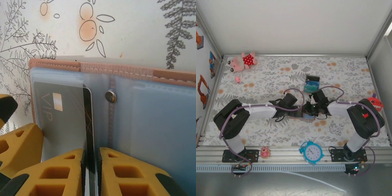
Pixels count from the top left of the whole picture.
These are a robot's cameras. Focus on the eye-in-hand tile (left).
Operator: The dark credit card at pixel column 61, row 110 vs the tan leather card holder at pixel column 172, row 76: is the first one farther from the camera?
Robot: Yes
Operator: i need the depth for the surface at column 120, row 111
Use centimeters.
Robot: Approx. 8.3cm
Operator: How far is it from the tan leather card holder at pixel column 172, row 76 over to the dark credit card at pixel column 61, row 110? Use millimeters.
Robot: Approx. 65mm
